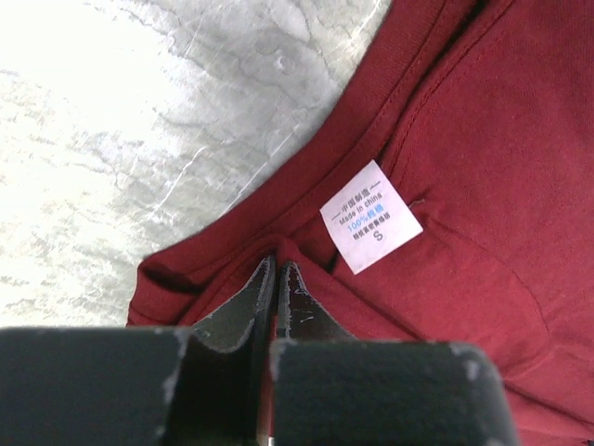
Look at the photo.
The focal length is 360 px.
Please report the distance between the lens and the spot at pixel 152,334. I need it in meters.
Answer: 0.034
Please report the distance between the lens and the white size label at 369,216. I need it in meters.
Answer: 0.140
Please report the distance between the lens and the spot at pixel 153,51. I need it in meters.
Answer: 0.108
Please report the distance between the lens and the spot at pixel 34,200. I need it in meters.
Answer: 0.130
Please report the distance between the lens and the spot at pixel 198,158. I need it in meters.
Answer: 0.132
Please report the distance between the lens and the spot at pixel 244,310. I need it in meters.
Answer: 0.092
